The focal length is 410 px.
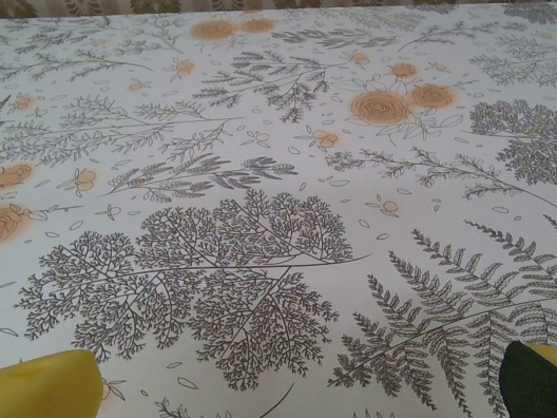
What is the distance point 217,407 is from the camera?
0.155 meters

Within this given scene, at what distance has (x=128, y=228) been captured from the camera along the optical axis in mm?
218

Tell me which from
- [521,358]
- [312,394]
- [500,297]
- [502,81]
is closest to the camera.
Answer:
[521,358]

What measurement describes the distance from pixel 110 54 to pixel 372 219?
267 mm

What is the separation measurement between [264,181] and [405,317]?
0.355ft

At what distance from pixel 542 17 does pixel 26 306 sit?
46.2 cm

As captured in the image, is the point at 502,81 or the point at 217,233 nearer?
the point at 217,233

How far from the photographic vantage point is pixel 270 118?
27.7 centimetres

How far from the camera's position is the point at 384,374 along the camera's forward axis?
0.525ft

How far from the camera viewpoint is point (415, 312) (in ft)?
0.583

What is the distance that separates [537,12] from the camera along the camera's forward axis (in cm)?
37.8

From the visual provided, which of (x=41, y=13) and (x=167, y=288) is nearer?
(x=167, y=288)

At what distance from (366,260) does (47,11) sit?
403 mm

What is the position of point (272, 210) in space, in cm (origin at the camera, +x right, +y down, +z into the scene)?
(-0.3, 0.1, 22.2)

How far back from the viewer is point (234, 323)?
0.178 metres

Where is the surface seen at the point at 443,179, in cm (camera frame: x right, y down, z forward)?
(9.5, -1.7, 23.2)

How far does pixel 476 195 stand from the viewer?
0.223m

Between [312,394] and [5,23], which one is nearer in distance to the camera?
[312,394]

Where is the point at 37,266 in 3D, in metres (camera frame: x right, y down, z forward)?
(-0.117, 0.028, 0.204)

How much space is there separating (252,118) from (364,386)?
0.184m

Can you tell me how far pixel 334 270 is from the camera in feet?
0.637

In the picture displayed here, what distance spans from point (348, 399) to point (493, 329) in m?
0.070

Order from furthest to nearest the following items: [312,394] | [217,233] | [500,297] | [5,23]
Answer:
[5,23] → [217,233] → [500,297] → [312,394]
